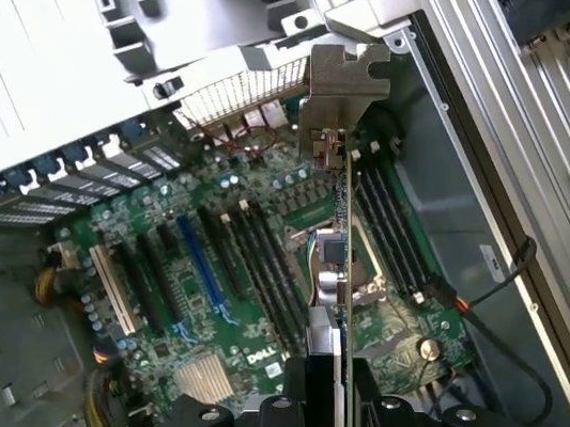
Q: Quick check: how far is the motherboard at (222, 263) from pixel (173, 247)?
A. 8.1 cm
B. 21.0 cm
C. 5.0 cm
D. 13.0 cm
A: C. 5.0 cm
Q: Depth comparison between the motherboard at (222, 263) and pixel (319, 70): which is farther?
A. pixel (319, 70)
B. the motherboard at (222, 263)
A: B. the motherboard at (222, 263)
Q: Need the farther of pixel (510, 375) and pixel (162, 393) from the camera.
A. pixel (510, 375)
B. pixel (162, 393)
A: B. pixel (162, 393)
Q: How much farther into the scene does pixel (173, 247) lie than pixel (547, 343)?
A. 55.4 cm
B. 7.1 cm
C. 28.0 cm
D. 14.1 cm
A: D. 14.1 cm
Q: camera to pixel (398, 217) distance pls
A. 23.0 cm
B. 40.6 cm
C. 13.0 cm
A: B. 40.6 cm
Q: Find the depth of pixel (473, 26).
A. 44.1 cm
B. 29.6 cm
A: A. 44.1 cm
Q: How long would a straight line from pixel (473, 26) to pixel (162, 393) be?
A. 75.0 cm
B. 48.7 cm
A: B. 48.7 cm
